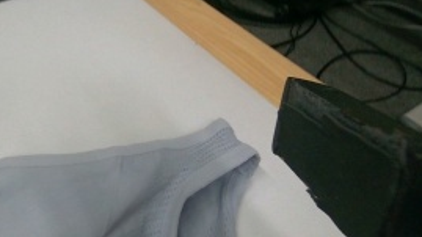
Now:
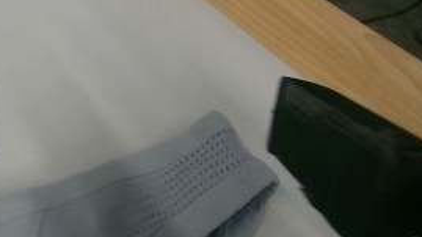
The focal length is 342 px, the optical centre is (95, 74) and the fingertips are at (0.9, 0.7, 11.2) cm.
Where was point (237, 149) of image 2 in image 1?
[233, 139]
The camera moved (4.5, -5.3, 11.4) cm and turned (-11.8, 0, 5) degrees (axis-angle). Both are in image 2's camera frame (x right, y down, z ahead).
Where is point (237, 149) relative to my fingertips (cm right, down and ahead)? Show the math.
Match in image 1: (233, 139)
Lens distortion: small
With the camera's turn undone = (233, 139) rotated by (11.8, 0, -5) degrees = (233, 56)
Disparity in y = 56 - 149 = -93 px
Pixels from centre = 56 - 74 = -18 px
Depth = (focal length * move down - pixels from centre * move ahead) / disparity = (342 * (-5.3) - (-18) * 11.4) / (-93) = (-1812.6 - (-205.2)) / (-93) = -1607.4 / (-93) = 17.3 cm
Right of the camera = (x - centre x) * depth / focal length = (237 - 95) * 17.3 / 342 = 7.2 cm
Down from the camera = (y - centre y) * depth / focal length = (149 - 74) * 17.3 / 342 = 3.8 cm
Offset = (right, down, depth) - fingertips = (7.2, 3.8, 17.3) - (0.9, 0.7, 11.2) = (6.3, 3.1, 6.1) cm
If I closed now, would that point be between the fingertips? no
